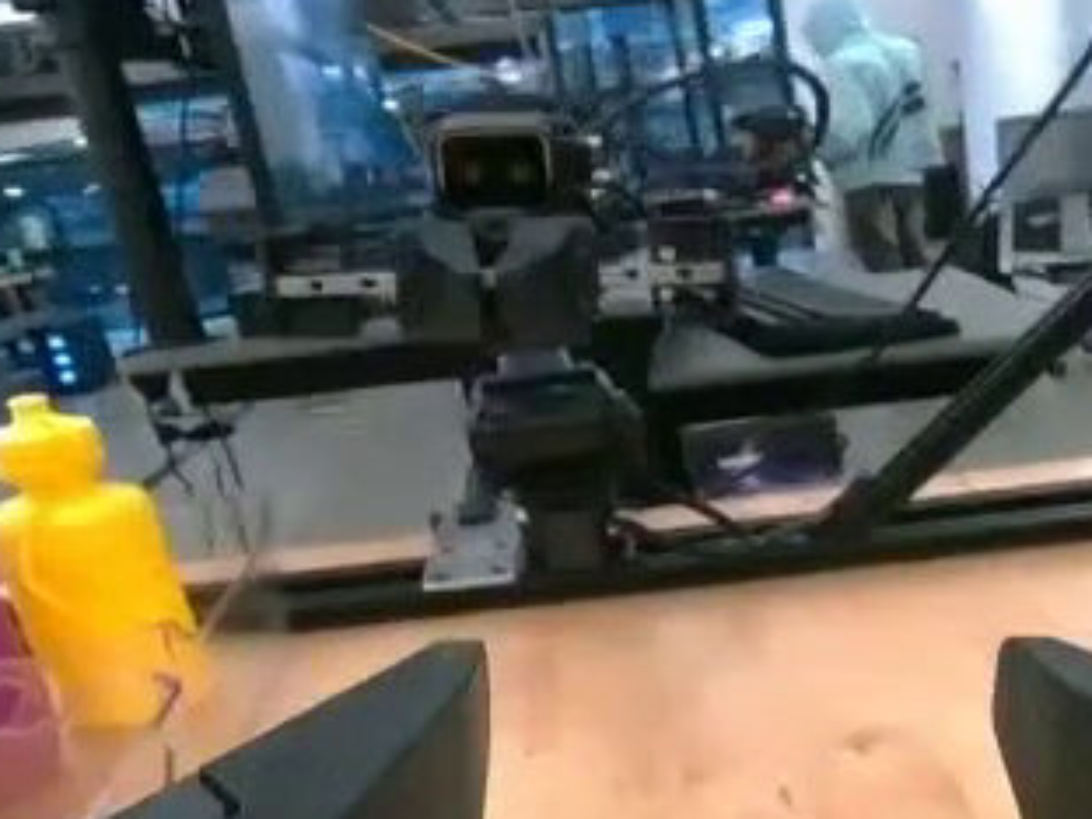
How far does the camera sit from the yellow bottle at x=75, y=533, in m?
It's roughly 0.566m from the lens.
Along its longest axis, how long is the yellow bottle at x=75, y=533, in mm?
Best guess, 178mm.
